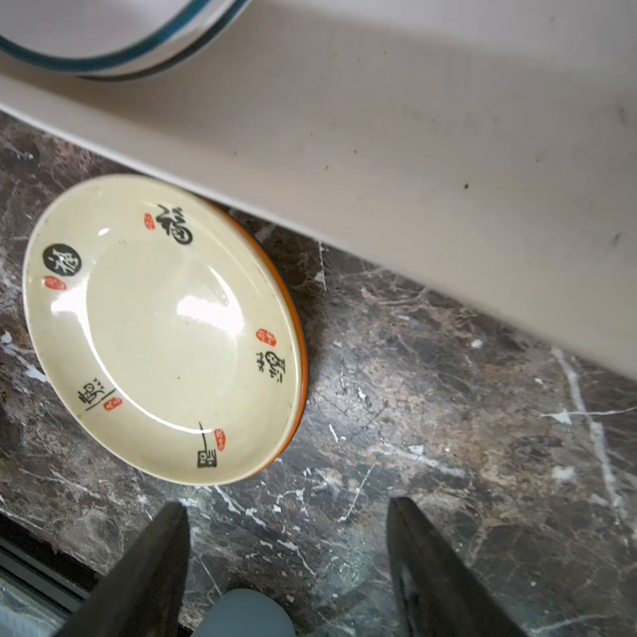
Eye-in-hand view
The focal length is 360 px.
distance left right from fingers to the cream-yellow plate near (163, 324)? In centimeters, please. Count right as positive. -6.7
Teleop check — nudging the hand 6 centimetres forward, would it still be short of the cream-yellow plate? Yes.
